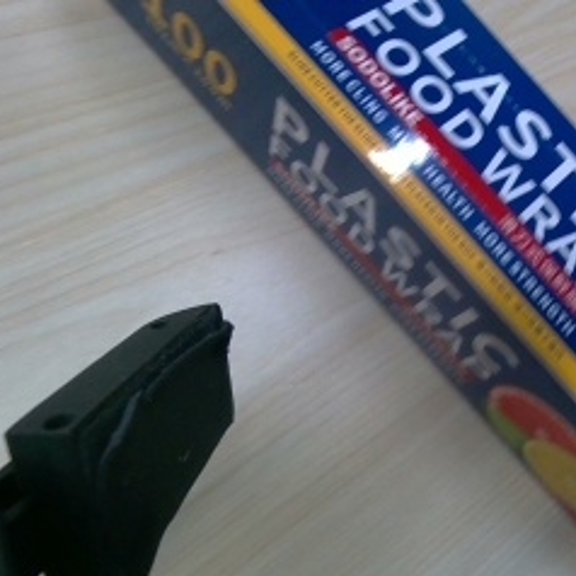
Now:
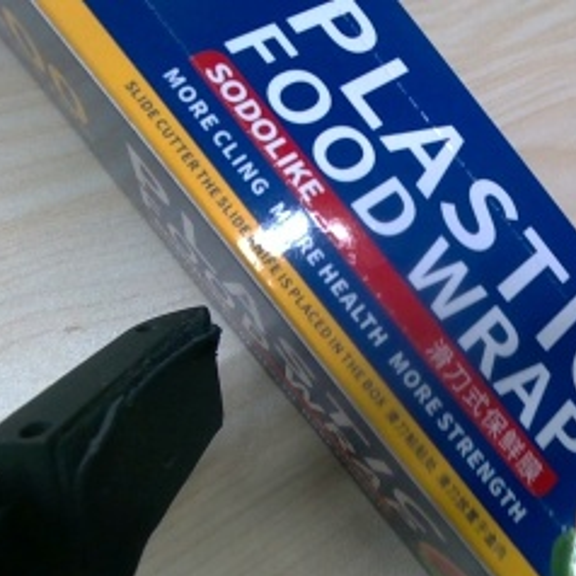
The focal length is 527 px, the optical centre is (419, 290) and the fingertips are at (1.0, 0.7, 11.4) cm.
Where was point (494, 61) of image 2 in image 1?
[511, 39]
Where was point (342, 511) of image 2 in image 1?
[421, 389]
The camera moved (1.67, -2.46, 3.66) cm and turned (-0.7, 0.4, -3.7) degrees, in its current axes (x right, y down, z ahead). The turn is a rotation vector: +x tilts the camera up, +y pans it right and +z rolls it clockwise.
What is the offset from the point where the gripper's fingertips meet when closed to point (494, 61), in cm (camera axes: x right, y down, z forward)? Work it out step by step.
In image 1: (511, 39)
Lens distortion: small
Without the rotation = (511, 39) rotated by (0.7, -0.4, 3.7) degrees = (524, 38)
Shift in x = 524 - 494 = 30 px
Pixels from centre = 524 - 419 = 105 px
Depth = (focal length * move right - pixels from centre * move ahead) / shift = (527 * 1.67 - 105 * 3.66) / 30 = (880.09 - 384.3) / 30 = 495.79 / 30 = 16.5 cm
Right of the camera = (x - centre x) * depth / focal length = (494 - 419) * 16.5 / 527 = 2.3 cm
Down from the camera = (y - centre y) * depth / focal length = (61 - 290) * 16.5 / 527 = -7.2 cm
From the fingertips = (right, down, depth) - fingertips = (2.3, -7.2, 16.5) - (1.0, 0.7, 11.4) = (1.3, -7.9, 5.1) cm
Between the fingers? no
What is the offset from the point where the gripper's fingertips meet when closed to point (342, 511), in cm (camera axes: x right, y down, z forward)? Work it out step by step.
In image 1: (421, 389)
Lens distortion: small
Without the rotation = (421, 389) rotated by (0.7, -0.4, 3.7) degrees = (411, 382)
Shift in y = 382 - 511 = -129 px
Pixels from centre = 382 - 290 = 92 px
Depth = (focal length * move down - pixels from centre * move ahead) / shift = (527 * (-2.46) - 92 * 3.66) / (-129) = (-1296.42 - 336.72) / (-129) = -1633.14 / (-129) = 12.7 cm
Right of the camera = (x - centre x) * depth / focal length = (342 - 419) * 12.7 / 527 = -1.9 cm
Down from the camera = (y - centre y) * depth / focal length = (511 - 290) * 12.7 / 527 = 5.3 cm
From the fingertips = (right, down, depth) - fingertips = (-1.9, 5.3, 12.7) - (1.0, 0.7, 11.4) = (-2.9, 4.6, 1.3) cm
Between the fingers? no
